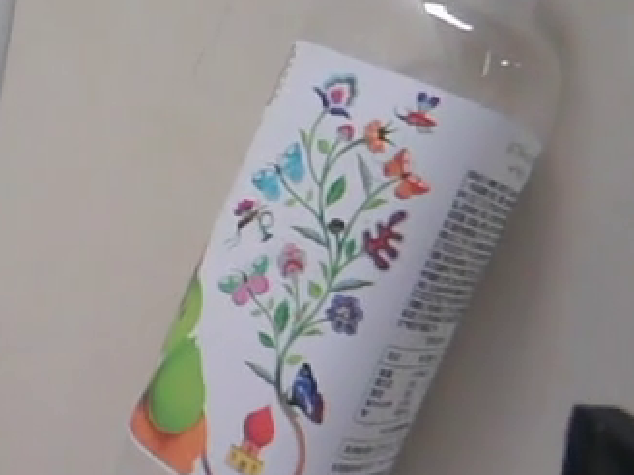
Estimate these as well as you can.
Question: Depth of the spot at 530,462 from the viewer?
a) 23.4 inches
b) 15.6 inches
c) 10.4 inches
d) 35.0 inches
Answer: c)

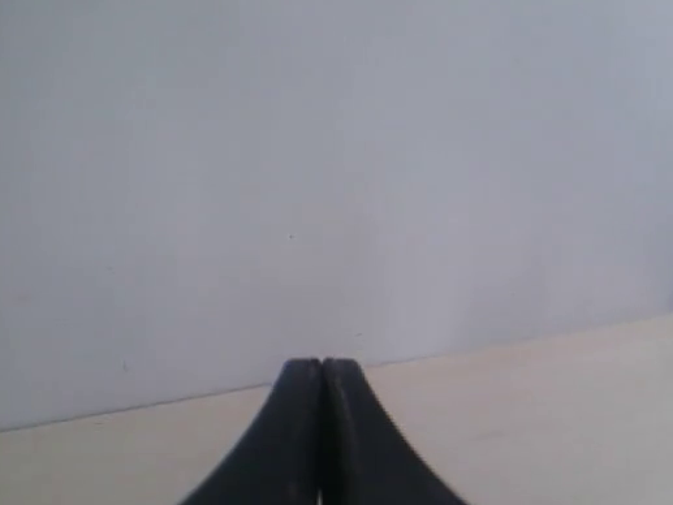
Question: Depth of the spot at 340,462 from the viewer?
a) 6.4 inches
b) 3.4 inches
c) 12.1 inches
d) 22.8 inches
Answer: b)

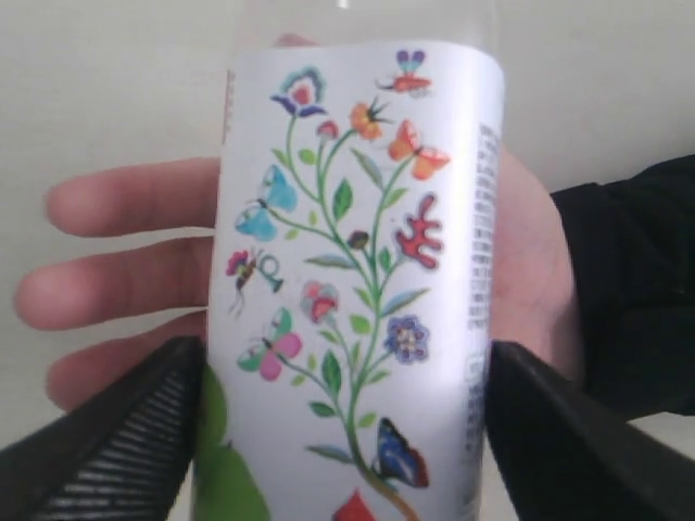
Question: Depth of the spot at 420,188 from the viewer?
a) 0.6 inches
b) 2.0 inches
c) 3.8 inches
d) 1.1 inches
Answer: c)

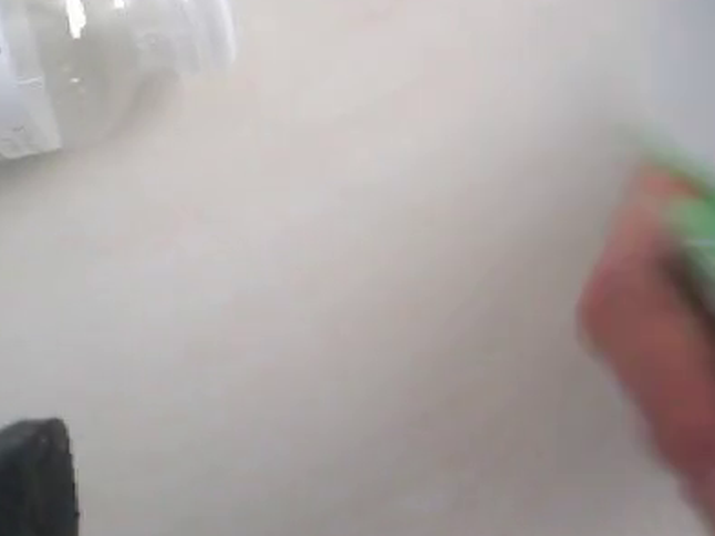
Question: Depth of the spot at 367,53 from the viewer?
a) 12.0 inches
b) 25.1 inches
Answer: a)

